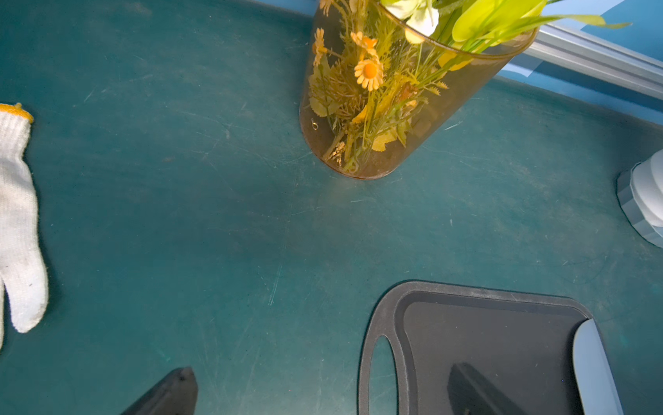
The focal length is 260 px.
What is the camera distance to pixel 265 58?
0.33 m

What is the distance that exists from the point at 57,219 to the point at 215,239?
0.13 metres

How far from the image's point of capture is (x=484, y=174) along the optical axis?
1.178ft

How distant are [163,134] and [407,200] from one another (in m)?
0.27

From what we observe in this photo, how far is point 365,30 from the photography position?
174 mm

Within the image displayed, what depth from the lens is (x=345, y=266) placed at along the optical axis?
10.48 inches

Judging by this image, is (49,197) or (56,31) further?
(56,31)

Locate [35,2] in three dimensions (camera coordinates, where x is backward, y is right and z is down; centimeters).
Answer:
(-27.5, -31.5, -20.4)

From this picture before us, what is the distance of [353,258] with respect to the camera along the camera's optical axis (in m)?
0.27

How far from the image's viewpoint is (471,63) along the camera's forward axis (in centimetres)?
17.1

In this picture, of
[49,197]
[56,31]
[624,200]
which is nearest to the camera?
[49,197]

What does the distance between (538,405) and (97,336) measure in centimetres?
41.8

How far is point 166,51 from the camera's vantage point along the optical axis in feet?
0.97

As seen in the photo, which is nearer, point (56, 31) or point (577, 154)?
point (56, 31)

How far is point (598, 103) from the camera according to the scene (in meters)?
0.48

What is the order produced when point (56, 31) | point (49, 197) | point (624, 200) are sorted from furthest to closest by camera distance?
1. point (624, 200)
2. point (56, 31)
3. point (49, 197)

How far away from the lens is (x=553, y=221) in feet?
1.20

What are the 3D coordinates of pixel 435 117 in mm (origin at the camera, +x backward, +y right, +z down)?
(-221, 86, -69)

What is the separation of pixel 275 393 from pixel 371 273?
0.436 ft

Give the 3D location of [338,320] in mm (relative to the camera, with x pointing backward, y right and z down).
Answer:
(-248, 6, 101)

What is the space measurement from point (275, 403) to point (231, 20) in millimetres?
401

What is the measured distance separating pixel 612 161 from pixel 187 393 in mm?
635

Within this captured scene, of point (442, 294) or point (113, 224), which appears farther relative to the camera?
point (442, 294)
